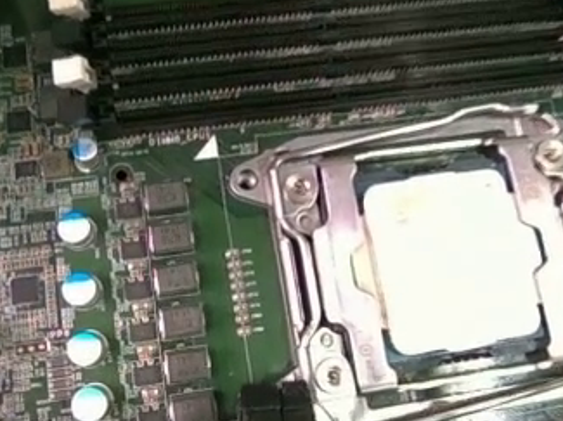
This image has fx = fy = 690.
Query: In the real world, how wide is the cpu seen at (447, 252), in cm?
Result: About 4.9 cm.
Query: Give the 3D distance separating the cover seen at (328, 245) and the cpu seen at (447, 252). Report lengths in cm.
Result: approx 3.0 cm
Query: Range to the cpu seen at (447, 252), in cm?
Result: I'd estimate 17.2 cm.
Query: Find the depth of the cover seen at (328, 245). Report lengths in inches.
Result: It's roughly 6.8 in from the lens.
